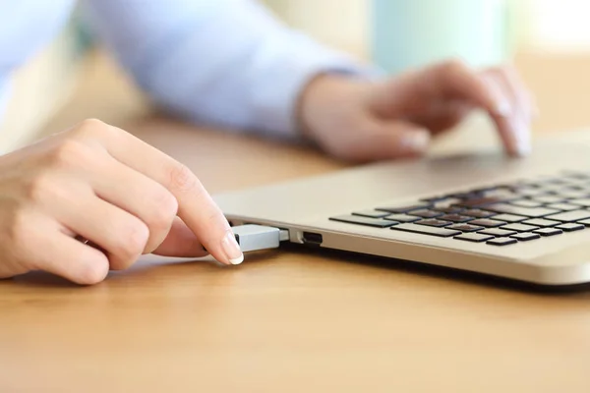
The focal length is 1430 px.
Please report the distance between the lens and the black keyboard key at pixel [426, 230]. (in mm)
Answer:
The black keyboard key at pixel [426, 230] sits about 596 millimetres away.
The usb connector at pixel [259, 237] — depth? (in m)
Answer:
Looks like 0.622 metres.
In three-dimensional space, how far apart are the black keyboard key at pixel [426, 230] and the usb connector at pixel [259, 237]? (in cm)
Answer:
Straight line: 7.5 centimetres.
